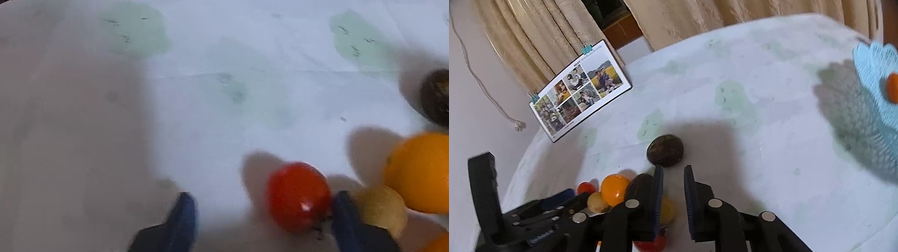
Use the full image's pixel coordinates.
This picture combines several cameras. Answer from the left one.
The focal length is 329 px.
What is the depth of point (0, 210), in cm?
11.1
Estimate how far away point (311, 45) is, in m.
0.207
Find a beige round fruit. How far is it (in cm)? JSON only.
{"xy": [381, 211], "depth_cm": 11.6}
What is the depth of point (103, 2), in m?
0.214
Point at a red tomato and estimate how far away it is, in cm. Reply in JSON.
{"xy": [298, 203], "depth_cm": 11.6}
